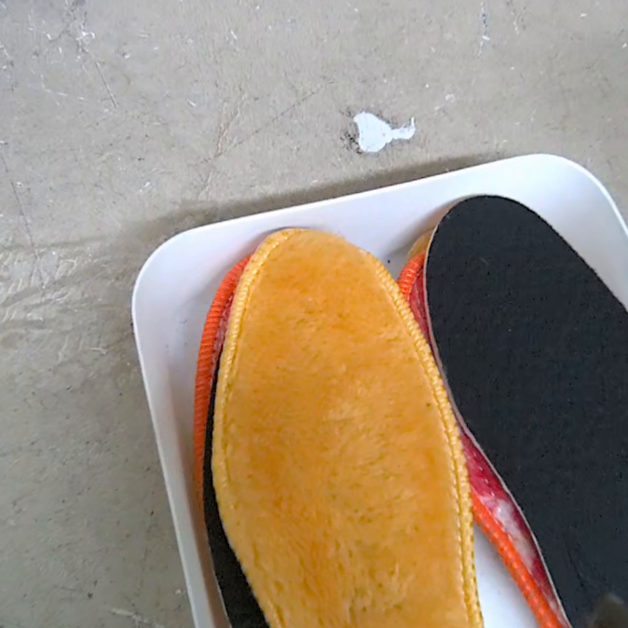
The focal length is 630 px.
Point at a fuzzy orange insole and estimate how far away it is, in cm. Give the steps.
Pixel: (342, 481)
Edges: (250, 583), (471, 536)
Size in the image = sqrt((471 - 250)^2 + (583 - 536)^2) = 226 px
True size: about 6.9 cm
Distance = focal length * true size / size in the image = 630 * 6.9 / 226 = 19.2 cm
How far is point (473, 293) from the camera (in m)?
0.23
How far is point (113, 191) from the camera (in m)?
0.26
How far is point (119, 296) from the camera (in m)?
0.25
